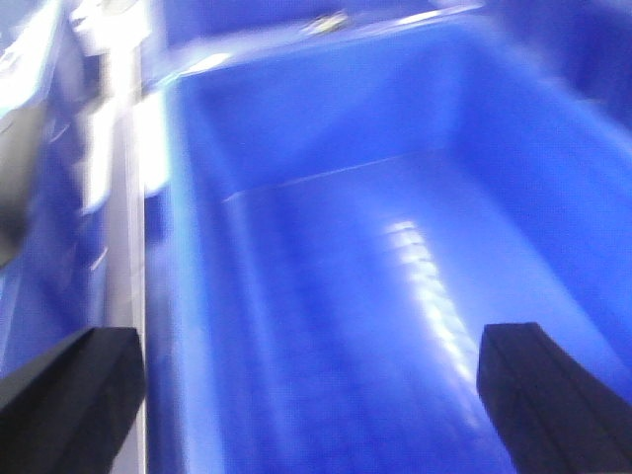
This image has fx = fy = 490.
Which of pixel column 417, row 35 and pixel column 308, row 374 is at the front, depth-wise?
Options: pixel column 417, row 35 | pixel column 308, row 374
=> pixel column 308, row 374
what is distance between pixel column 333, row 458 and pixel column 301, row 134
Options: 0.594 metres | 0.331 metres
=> 0.331 metres
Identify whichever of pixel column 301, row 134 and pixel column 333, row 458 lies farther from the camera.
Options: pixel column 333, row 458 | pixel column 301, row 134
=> pixel column 301, row 134
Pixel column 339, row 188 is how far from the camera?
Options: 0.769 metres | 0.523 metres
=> 0.523 metres
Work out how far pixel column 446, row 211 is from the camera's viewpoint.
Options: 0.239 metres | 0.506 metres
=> 0.506 metres
